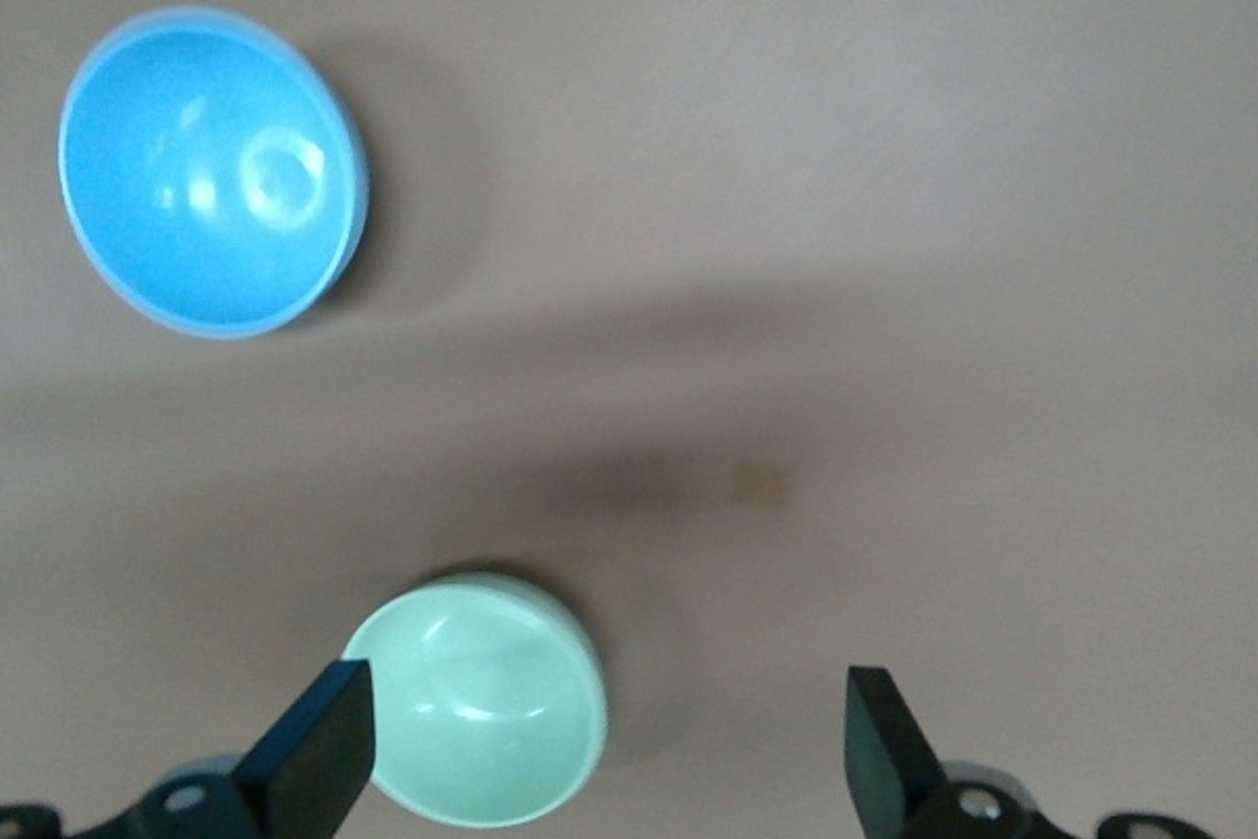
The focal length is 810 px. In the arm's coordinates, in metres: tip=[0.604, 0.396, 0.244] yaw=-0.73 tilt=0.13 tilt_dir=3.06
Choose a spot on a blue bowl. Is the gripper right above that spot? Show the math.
Blue bowl: at (214, 175)
Where the gripper would land: (693, 411)
Error right in the picture ≈ -0.229 m
Error up in the picture ≈ 0.119 m
Picture right, in the arm's axes = (cos(yaw), sin(yaw)) = (cos(-0.73), sin(-0.73)) = (0.745, -0.667)
Picture up, in the arm's axes = (-sin(yaw), cos(yaw)) = (0.667, 0.745)
Move = error right × picture right + error up × picture up = -0.229 × (0.745, -0.667) + 0.119 × (0.667, 0.745) = (-0.091, 0.241) m
Goal = tip + move = (0.604, 0.396) + (-0.091, 0.241) = (0.513, 0.637) m
Distance to move = √((-0.091)² + 0.241²) = 0.258 m
Lined up (within 0.02 m)? 0.258 ≥ 0.02, so no
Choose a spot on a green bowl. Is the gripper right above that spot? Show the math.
Green bowl: at (490, 707)
Where the gripper would land: (693, 411)
Error right in the picture ≈ -0.110 m
Error up in the picture ≈ -0.162 m
Picture right, in the arm's axes = (cos(yaw), sin(yaw)) = (cos(-0.73), sin(-0.73)) = (0.745, -0.667)
Picture up, in the arm's axes = (-sin(yaw), cos(yaw)) = (0.667, 0.745)
Move = error right × picture right + error up × picture up = -0.110 × (0.745, -0.667) + (-0.162) × (0.667, 0.745) = (-0.190, -0.047) m
Goal = tip + move = (0.604, 0.396) + (-0.190, -0.047) = (0.414, 0.349) m
Distance to move = √((-0.190)² + (-0.047)²) = 0.196 m
Lined up (within 0.02 m)? 0.196 ≥ 0.02, so no
